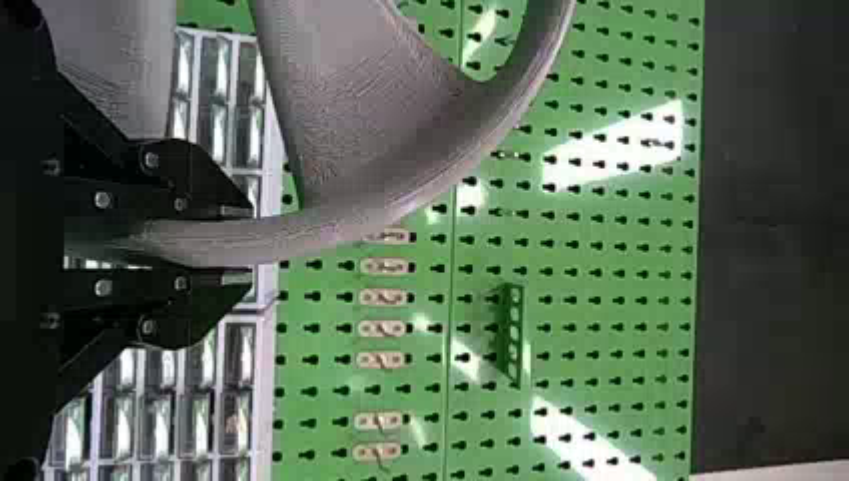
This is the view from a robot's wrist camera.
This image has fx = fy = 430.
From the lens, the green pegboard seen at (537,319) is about 75.2 cm away.
